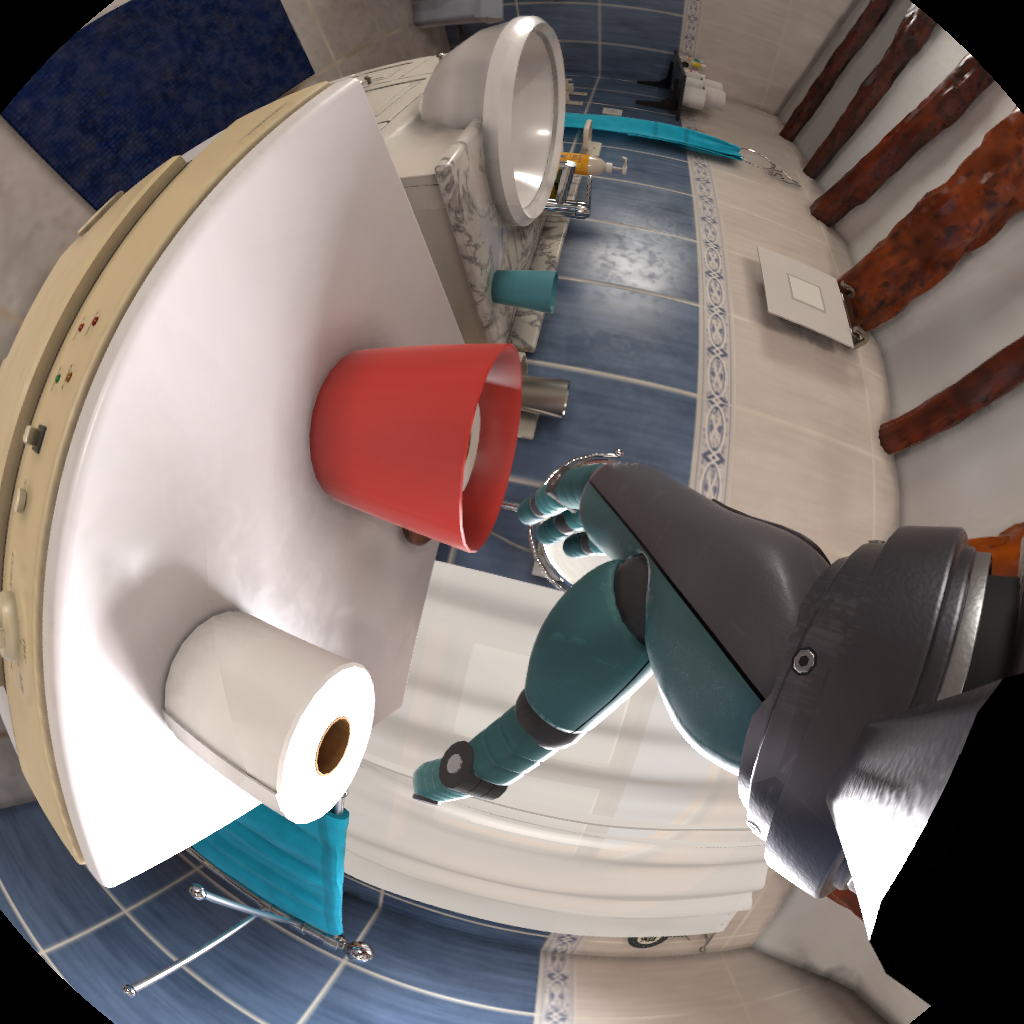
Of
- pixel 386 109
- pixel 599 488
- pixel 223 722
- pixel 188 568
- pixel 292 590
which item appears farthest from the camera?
pixel 386 109

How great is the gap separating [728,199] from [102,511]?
5.157 feet

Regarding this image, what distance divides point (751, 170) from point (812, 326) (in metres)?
0.925

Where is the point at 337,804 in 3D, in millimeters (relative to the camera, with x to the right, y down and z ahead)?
(-235, 394, 386)

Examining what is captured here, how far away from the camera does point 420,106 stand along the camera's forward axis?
1.308 feet

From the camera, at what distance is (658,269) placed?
32.33 inches

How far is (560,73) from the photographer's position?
1.590ft

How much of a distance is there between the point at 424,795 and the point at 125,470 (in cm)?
19.2

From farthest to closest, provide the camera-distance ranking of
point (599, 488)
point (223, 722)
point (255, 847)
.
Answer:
point (255, 847) → point (223, 722) → point (599, 488)

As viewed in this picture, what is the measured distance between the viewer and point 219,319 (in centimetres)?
15.2

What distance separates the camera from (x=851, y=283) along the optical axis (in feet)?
2.200

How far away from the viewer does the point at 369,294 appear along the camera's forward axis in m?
0.283

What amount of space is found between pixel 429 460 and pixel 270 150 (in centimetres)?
23.0

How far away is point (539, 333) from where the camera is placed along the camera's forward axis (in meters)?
0.814

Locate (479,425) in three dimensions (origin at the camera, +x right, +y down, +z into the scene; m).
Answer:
(-0.030, -0.079, 0.349)

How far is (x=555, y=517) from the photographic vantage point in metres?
0.207

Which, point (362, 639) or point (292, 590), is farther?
point (362, 639)

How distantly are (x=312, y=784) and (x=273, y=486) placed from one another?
0.194 m

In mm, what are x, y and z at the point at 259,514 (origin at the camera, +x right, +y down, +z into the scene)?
(-171, 2, 226)

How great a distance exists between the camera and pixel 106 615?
11.2 centimetres

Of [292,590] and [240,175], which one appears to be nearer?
[240,175]

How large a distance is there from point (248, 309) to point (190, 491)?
0.359 ft

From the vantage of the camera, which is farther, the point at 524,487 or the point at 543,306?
the point at 524,487
